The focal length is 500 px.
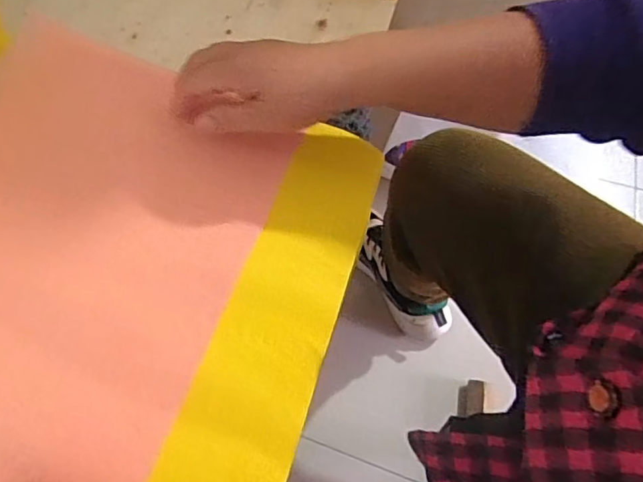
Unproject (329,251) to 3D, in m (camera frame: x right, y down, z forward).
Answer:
(0.003, 0.006, 0.359)

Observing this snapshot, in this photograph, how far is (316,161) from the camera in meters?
0.377

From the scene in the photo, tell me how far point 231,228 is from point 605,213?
31.6 cm

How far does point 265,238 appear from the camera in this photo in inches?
13.86

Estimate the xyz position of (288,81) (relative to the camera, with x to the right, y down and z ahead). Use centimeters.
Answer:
(-2.3, -10.2, 30.7)

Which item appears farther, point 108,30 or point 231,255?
point 108,30

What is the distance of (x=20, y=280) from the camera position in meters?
0.325

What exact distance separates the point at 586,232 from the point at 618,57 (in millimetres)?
176

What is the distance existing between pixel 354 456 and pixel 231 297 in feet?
1.769

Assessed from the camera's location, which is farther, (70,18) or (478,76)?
(70,18)

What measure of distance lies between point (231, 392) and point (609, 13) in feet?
1.038

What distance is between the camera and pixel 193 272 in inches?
13.35

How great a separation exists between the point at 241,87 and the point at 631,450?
261 millimetres

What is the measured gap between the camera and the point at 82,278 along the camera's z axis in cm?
33.1

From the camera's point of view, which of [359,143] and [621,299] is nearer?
[621,299]

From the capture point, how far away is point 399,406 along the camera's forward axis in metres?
0.823

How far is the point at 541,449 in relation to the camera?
0.254 m

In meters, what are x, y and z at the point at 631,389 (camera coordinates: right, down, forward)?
(0.119, 0.057, 0.225)

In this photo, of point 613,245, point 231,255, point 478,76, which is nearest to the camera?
point 478,76

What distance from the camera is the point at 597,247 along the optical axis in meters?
0.436

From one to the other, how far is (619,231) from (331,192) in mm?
244

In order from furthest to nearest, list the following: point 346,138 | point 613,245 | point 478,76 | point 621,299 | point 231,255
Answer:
point 613,245 > point 346,138 > point 231,255 > point 478,76 > point 621,299

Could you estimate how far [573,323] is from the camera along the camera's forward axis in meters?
0.429
